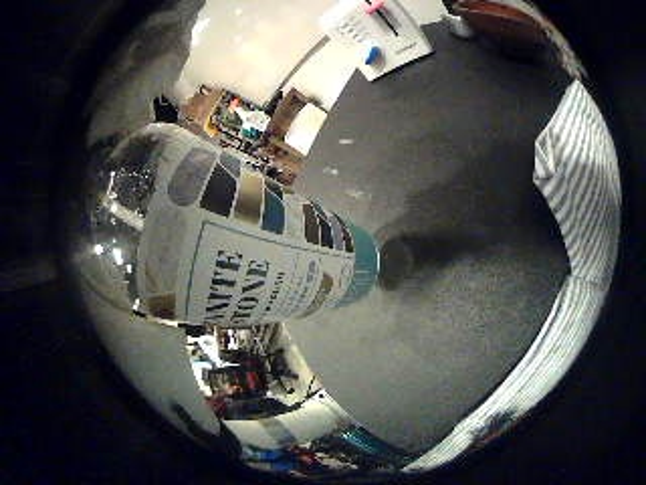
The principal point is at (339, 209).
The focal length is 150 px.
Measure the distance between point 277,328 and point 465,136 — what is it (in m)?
2.323

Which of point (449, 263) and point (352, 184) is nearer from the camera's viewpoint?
point (449, 263)

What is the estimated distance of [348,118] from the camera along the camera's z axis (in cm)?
31.1

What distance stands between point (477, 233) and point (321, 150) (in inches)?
12.85

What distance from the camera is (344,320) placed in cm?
16.4

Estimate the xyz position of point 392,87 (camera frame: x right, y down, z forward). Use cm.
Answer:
(9.5, -22.5, 24.2)

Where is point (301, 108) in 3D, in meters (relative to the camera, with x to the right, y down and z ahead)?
(-0.298, -0.682, 0.955)

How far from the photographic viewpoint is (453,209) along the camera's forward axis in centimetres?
12.5

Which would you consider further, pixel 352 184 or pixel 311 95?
pixel 311 95

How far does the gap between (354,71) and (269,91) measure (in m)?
1.121

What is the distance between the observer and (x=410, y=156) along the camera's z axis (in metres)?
0.176

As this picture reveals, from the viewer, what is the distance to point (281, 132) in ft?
2.988

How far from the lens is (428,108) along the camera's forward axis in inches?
6.85

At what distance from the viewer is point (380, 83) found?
0.273 m

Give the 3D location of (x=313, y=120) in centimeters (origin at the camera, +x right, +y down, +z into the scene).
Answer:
(-16.4, -46.1, 76.8)

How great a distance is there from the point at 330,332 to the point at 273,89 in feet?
5.077

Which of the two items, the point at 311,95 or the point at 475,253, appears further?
the point at 311,95

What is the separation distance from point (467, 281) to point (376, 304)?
96 mm

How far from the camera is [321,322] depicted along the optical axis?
0.606 ft

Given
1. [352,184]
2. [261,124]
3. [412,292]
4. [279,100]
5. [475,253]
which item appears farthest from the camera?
[279,100]

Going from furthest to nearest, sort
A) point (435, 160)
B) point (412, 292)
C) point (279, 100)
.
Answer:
1. point (279, 100)
2. point (435, 160)
3. point (412, 292)

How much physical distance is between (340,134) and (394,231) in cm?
24.0

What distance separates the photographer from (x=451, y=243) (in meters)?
0.118
